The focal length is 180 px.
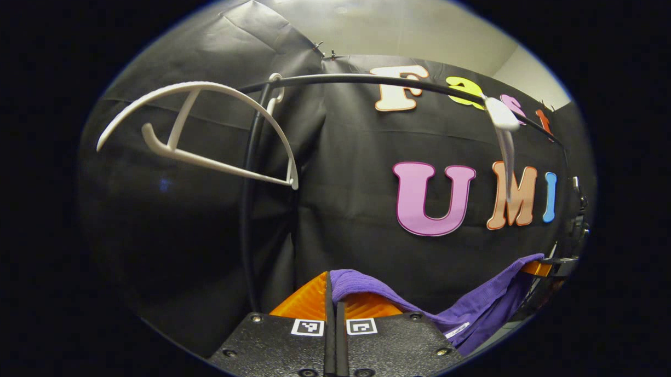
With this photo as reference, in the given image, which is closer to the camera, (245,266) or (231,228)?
(245,266)

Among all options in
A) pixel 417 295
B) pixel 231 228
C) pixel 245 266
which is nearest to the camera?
pixel 245 266

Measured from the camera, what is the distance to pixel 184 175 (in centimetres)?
22.5

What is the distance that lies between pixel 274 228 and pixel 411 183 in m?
0.47

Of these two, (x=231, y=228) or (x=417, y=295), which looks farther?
(x=417, y=295)

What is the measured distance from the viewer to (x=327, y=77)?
201mm

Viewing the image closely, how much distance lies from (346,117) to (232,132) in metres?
0.46

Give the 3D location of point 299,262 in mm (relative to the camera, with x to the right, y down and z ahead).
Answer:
(-124, 288, 543)

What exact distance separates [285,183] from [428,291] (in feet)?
2.11

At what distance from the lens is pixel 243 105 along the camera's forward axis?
0.31m

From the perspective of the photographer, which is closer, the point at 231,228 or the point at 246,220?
the point at 246,220

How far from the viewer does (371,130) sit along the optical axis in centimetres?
61.4

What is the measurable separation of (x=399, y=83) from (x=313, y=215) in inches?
19.22

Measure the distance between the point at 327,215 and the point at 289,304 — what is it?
1.570ft

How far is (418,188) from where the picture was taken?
21.18 inches

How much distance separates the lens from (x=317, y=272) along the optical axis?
20.93 inches

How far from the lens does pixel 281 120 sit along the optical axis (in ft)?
1.49

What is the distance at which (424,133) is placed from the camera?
1.823 feet

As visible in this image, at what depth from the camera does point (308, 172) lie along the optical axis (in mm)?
583

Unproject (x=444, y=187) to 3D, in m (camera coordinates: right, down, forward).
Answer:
(0.373, -0.004, 0.516)

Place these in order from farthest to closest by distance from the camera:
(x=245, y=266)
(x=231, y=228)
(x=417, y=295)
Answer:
(x=417, y=295), (x=231, y=228), (x=245, y=266)

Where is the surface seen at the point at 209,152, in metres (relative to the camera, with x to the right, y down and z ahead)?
(-0.231, -0.077, 0.255)

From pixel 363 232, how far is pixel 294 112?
0.49 meters
